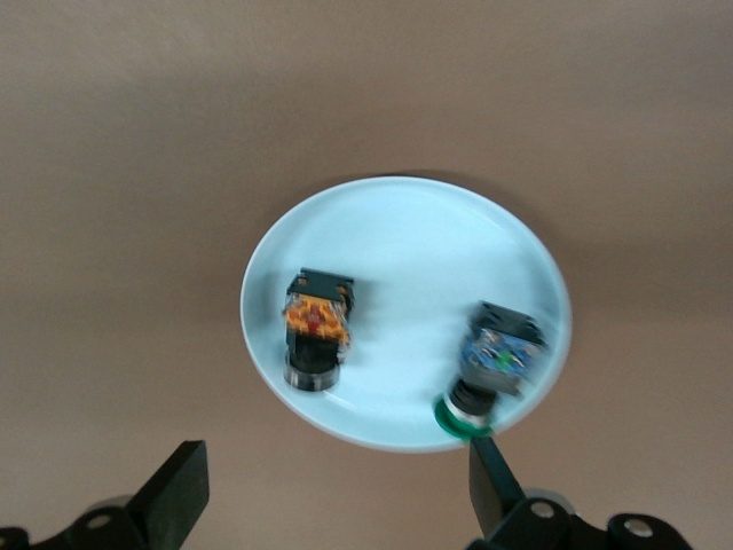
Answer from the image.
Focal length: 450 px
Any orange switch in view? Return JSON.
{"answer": true}
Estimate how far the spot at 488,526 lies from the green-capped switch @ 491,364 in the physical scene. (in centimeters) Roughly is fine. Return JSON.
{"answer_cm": 12}
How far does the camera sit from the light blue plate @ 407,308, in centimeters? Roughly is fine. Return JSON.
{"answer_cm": 26}
